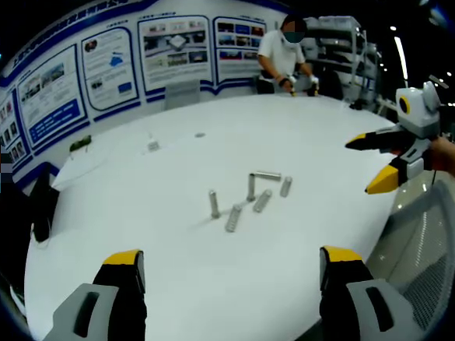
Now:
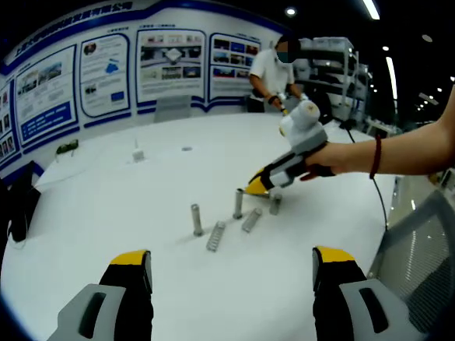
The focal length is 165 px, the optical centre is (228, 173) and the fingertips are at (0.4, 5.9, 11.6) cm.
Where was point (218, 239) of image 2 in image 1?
[235, 220]
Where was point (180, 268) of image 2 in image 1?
[200, 250]
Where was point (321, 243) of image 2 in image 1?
[330, 224]
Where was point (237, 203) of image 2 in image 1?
[250, 187]
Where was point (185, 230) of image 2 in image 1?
[202, 214]
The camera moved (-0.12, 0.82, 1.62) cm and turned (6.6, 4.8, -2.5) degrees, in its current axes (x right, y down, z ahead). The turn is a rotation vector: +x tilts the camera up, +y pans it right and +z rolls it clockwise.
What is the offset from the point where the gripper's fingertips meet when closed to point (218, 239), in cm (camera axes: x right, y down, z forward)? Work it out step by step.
Match in image 1: (235, 220)
Lens distortion: small
Corrected for the turn = (235, 220) rotated by (-6.6, -4.8, 2.5) degrees = (219, 241)
Parallax in y = 241 - 239 = 2 px, too small to triangulate
Depth by eye ≈ 24.0 cm
Right of the camera ≈ -1.6 cm
Down from the camera ≈ 10.1 cm
From the fingertips = (right, down, depth) - fingertips = (-1.6, 10.1, 24.0) - (0.4, 5.9, 11.6) = (-2.0, 4.2, 12.4) cm
Would closing now pinch that exact spot? no
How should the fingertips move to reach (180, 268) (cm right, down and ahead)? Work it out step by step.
Match in image 1: (200, 250)
Lens distortion: too large to triangulate
Depth by eye ≈ 19.1 cm
Right of the camera ≈ -6.6 cm
Down from the camera ≈ 13.0 cm
From the fingertips = (right, down, depth) - fingertips = (-6.6, 13.0, 19.1) - (0.4, 5.9, 11.6) = (-7.0, 7.1, 7.5) cm
Would closing now pinch that exact spot? no
